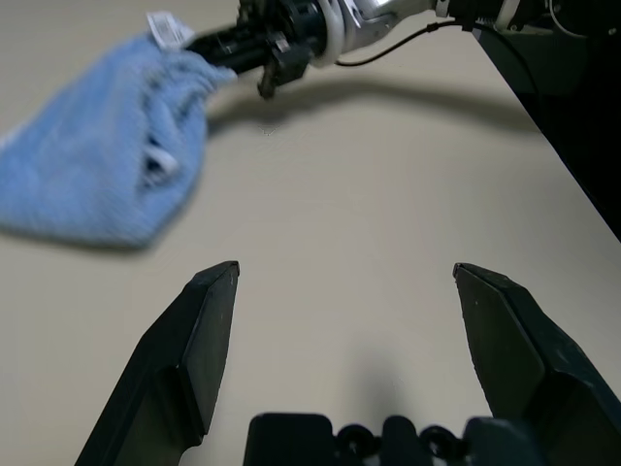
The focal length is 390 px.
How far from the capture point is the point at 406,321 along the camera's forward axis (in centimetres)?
18.7

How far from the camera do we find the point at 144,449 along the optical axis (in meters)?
0.068

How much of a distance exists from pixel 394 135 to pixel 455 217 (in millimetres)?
100

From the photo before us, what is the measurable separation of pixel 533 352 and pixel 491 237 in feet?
0.558

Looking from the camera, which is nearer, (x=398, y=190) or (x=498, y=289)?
(x=498, y=289)

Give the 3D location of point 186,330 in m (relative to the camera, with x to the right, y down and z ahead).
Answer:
(-0.028, 0.021, 0.086)

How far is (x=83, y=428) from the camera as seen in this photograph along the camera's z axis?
14.1cm

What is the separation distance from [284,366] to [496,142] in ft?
0.852

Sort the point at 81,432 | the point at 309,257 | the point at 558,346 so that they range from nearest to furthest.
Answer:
1. the point at 558,346
2. the point at 81,432
3. the point at 309,257

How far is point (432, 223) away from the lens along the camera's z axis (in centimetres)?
23.8

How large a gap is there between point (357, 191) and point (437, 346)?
115 mm

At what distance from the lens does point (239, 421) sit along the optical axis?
0.487 ft

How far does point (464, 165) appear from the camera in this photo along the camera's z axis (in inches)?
11.31

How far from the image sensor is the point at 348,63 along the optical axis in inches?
16.06

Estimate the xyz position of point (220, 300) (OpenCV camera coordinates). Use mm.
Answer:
(-25, 18, 108)

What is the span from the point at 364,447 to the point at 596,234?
0.819 feet

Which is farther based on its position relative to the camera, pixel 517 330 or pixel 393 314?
pixel 393 314

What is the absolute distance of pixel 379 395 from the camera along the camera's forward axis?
160 millimetres

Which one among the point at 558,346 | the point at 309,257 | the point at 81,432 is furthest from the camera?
the point at 309,257

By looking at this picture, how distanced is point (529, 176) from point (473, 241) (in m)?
0.097

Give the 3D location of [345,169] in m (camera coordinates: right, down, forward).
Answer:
(0.025, -0.047, 0.272)

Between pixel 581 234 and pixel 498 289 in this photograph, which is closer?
pixel 498 289

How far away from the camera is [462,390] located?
6.45 inches
